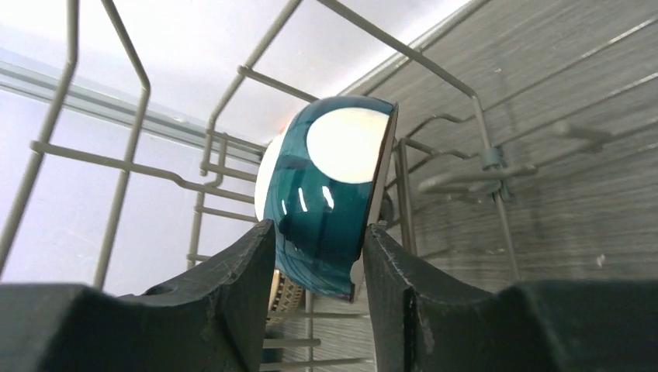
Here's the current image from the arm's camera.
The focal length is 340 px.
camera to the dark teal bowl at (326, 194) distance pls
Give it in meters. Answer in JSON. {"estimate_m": 0.137}
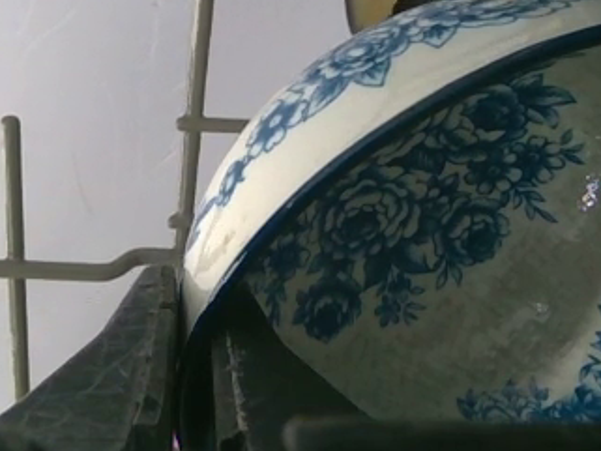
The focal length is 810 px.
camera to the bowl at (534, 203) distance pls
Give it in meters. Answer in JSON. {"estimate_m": 0.185}
